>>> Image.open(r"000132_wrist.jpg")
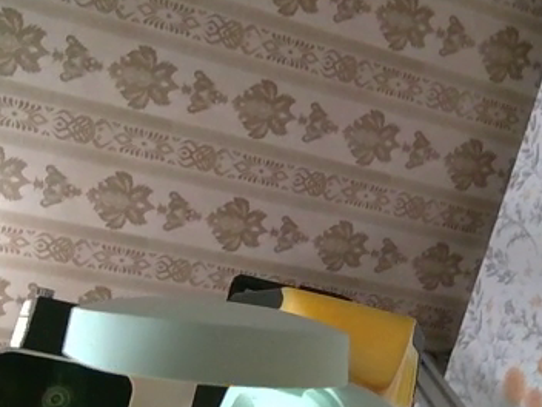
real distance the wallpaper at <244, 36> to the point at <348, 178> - 20.5 cm
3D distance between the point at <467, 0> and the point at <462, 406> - 48.4 cm
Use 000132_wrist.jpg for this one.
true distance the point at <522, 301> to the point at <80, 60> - 53.8 cm
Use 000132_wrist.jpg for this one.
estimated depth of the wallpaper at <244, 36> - 69.9 cm
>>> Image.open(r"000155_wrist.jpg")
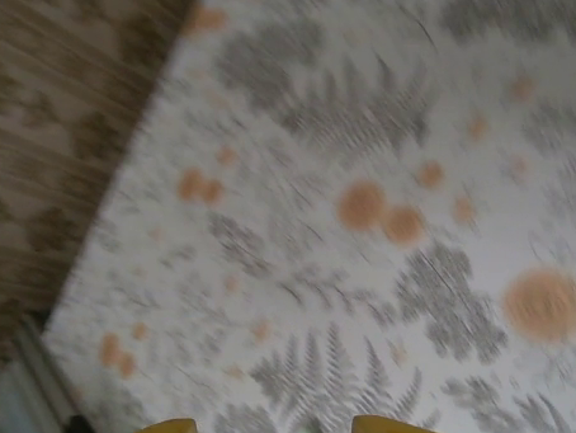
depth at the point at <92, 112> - 65.5 cm
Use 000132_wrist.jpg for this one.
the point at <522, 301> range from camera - 60.3 cm
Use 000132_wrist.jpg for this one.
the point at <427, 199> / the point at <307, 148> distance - 17.0 cm
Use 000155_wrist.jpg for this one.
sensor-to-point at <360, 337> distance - 35.0 cm
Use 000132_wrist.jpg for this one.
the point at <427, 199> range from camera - 76.3 cm
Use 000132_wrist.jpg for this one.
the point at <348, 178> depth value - 74.7 cm
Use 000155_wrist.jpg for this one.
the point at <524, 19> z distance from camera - 35.0 cm
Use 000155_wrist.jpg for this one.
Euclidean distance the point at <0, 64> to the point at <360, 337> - 51.3 cm
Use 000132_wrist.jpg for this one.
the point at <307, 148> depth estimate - 73.4 cm
